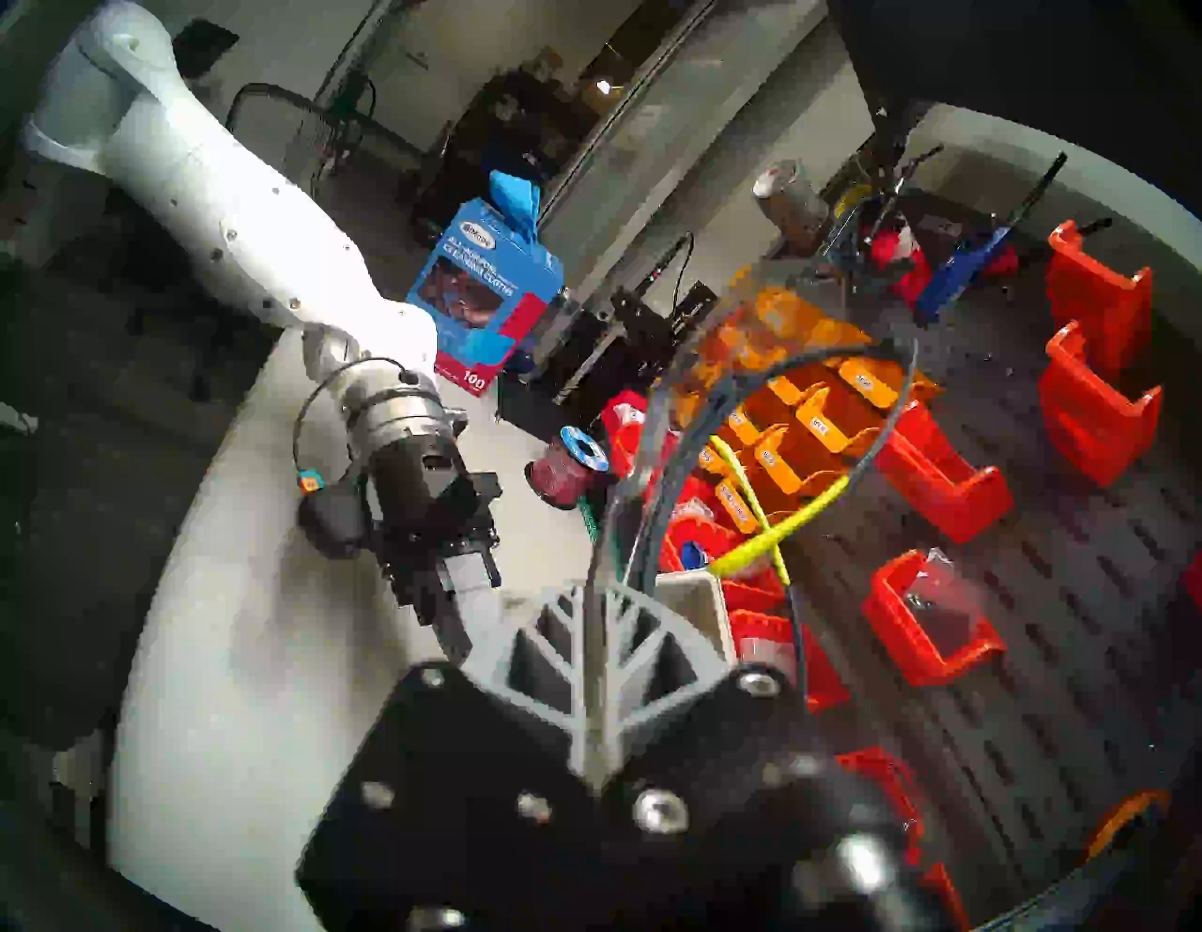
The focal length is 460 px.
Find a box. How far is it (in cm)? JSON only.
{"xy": [486, 283], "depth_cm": 65.2}
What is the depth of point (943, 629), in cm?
37.2
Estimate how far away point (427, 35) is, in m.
3.325
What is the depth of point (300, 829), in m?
0.219
